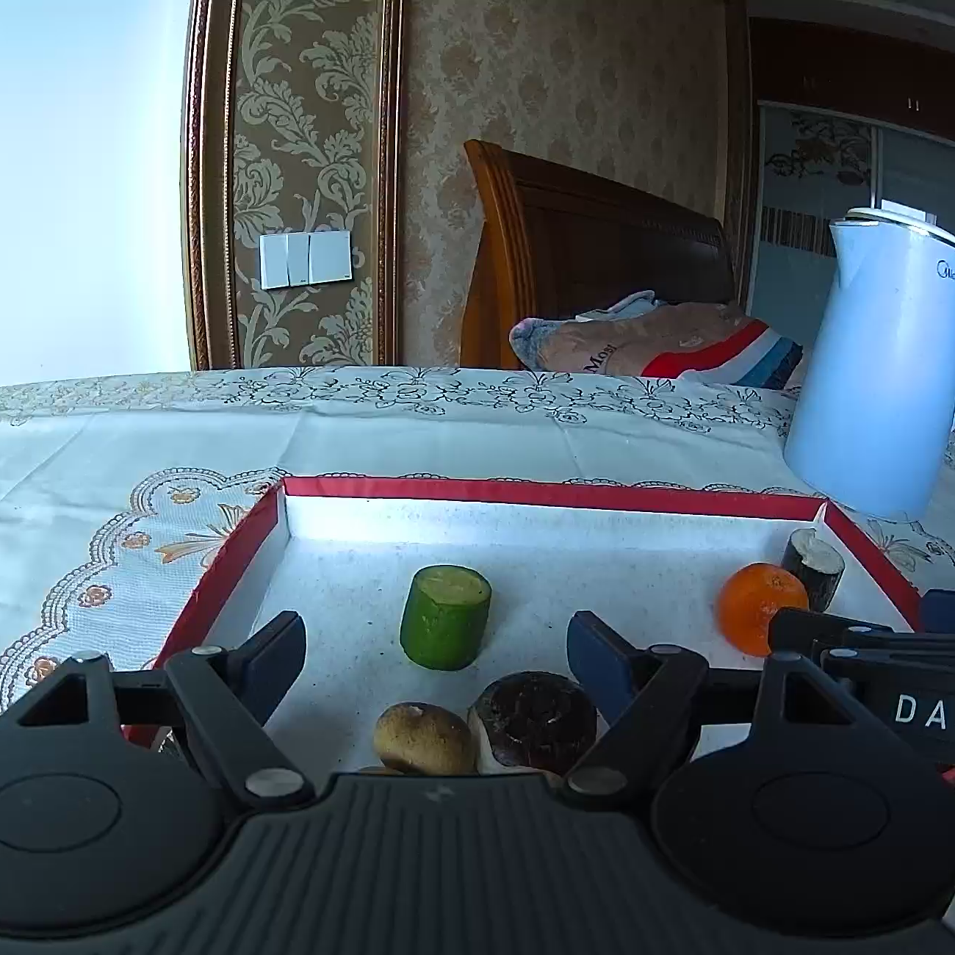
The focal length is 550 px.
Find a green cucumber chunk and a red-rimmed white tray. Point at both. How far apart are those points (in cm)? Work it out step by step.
Green cucumber chunk: pixel (444, 617), depth ~ 19.7 cm
Red-rimmed white tray: pixel (553, 491), depth ~ 27.3 cm
Difference in the image plane ~ 7.2 cm
Depth difference = 27.3 - 19.7 = 7.6 cm
Total distance = sqrt(difference in the image plane**2 + depth difference**2) = sqrt(7.2**2 + 7.6**2) = 10.5 cm
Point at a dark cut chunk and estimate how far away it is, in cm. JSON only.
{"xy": [812, 565], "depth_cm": 21.6}
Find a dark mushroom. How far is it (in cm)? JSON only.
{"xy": [534, 719], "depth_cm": 15.8}
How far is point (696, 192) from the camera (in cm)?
198.8
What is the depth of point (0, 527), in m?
0.271
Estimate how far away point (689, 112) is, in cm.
175.1
